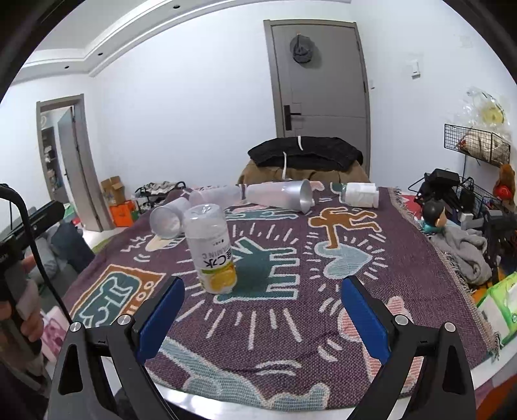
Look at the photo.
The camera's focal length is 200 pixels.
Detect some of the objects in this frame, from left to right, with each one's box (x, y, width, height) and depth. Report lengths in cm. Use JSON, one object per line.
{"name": "patterned purple blanket", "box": [65, 183, 426, 228], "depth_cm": 21.5}
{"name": "cardboard box", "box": [101, 176, 25, 29], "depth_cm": 205.9}
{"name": "translucent plastic cup", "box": [150, 197, 42, 42], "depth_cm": 44.4}
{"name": "clear plastic bottle", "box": [183, 204, 54, 90], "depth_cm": 25.0}
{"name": "translucent plastic cup", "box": [189, 185, 53, 25], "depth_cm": 57.4}
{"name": "translucent plastic cup", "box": [245, 179, 67, 34], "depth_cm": 47.3}
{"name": "black jacket", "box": [248, 136, 115, 36], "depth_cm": 74.1}
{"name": "gray door", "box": [269, 20, 101, 153], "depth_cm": 143.5}

